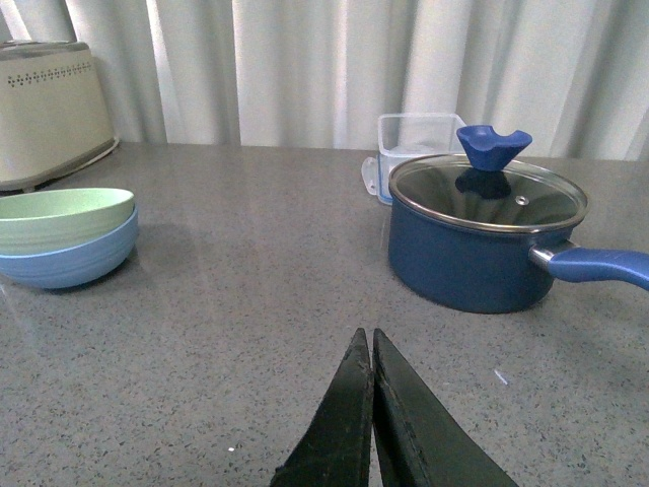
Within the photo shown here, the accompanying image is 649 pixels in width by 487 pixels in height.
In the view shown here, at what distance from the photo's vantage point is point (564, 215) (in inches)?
12.78

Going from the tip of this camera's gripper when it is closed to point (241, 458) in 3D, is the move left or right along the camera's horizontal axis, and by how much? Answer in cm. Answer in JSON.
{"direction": "left", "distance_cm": 5.8}

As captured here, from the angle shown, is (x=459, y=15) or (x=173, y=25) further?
(x=173, y=25)

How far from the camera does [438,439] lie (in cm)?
6.5

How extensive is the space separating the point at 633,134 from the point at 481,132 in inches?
20.52

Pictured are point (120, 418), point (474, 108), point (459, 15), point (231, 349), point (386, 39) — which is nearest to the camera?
point (120, 418)

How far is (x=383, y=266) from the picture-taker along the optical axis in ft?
1.383

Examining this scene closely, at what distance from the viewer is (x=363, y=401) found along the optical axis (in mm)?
74

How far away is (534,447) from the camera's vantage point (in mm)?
246

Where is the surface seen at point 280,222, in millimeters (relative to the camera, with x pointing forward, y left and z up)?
(508, 56, 32)

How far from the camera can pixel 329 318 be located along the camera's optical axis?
0.351 metres

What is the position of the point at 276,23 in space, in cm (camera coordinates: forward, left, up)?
(67.4, 8.2, 37.8)

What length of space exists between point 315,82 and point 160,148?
325 mm

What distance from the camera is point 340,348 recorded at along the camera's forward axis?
31.9 cm

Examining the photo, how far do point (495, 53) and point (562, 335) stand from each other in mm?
528

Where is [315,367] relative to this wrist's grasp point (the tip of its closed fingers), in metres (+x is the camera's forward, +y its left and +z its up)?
(0.201, 0.015, -0.067)

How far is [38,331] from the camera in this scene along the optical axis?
0.336m

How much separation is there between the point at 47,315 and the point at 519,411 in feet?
1.277

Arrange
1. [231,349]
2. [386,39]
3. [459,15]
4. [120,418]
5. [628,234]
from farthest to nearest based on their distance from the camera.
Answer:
[386,39] → [459,15] → [628,234] → [231,349] → [120,418]

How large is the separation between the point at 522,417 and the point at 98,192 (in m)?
0.452

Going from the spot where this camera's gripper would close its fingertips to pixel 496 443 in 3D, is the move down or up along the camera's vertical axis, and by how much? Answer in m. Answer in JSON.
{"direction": "down", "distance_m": 0.099}

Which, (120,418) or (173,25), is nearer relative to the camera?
(120,418)

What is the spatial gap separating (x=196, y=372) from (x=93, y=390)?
0.071 meters

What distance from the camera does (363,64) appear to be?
68.7 centimetres

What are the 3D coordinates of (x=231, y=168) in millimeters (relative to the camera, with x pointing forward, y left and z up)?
(679, 157, 134)

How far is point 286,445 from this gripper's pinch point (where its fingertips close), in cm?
18.0

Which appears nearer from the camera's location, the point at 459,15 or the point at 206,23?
the point at 459,15
